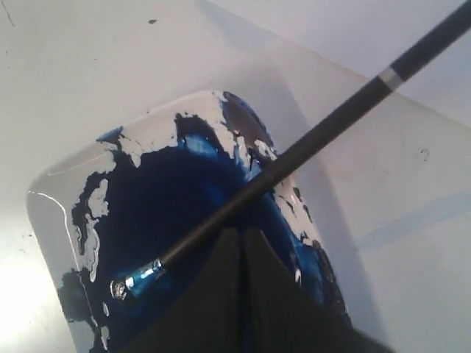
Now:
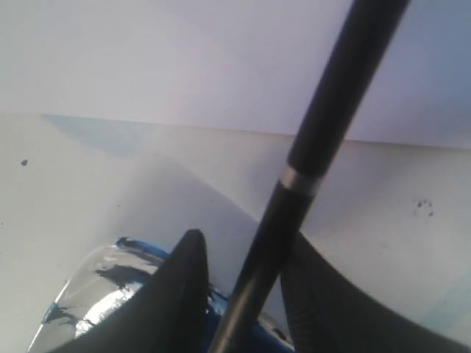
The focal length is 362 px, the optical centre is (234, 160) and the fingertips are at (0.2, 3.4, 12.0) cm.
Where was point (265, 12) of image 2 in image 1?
out of view
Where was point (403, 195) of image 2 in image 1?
[415, 142]
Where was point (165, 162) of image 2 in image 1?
[267, 64]
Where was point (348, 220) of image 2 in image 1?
[371, 148]
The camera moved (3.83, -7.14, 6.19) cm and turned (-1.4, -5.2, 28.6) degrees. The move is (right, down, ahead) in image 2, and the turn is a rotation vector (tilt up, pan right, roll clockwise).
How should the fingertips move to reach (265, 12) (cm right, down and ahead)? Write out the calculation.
Same point in image 1: out of view, so can't triangulate
Estimated depth ≈ 11.4 cm
Right of the camera = (x − centre x) × depth / focal length = (265 − 234) × 11.4 / 362 = 1.0 cm
Down from the camera = (y − centre y) × depth / focal length = (12 − 160) × 11.4 / 362 = -4.7 cm
From the fingertips = (right, down, depth) − fingertips = (1.0, -4.7, 11.4) − (0.2, 3.4, 12.0) = (0.8, -8.1, -0.6) cm
Between the fingers? no
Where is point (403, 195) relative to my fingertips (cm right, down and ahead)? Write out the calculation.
Same point in image 1: (415, 142)
Lens distortion: small
With the camera's turn undone = (415, 142) rotated by (1.4, 5.2, -28.6) degrees = (422, 35)
Disparity in y = 35 − 195 = -160 px
Pixels from centre = 35 − 160 = -125 px
Depth = (focal length × move down − pixels from centre × move ahead) / disparity = (362 × (-7.14) − (-125) × 6.19) / (-160) = (-2584.68 − (-773.75)) / (-160) = -1810.93 / (-160) = 11.3 cm
Right of the camera = (x − centre x) × depth / focal length = (403 − 234) × 11.3 / 362 = 5.3 cm
Down from the camera = (y − centre y) × depth / focal length = (195 − 160) × 11.3 / 362 = 1.1 cm
From the fingertips = (right, down, depth) − fingertips = (5.3, 1.1, 11.3) − (0.2, 3.4, 12.0) = (5.1, -2.3, -0.7) cm
Between the fingers? no
